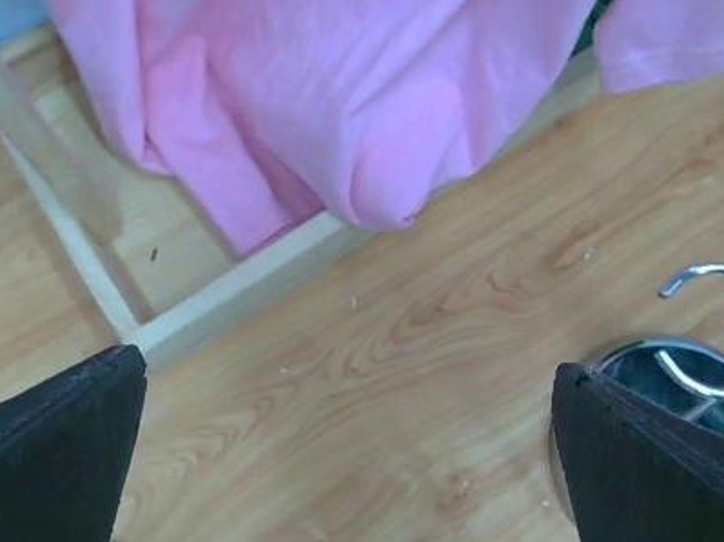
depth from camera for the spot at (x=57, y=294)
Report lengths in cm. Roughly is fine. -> 47
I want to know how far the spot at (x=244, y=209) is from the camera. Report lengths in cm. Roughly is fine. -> 47
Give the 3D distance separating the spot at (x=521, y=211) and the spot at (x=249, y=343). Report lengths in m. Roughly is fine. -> 0.21
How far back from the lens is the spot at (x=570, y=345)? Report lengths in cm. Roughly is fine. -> 47
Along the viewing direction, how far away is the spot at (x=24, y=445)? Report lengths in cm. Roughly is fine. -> 10
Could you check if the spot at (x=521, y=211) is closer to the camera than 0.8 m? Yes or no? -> yes
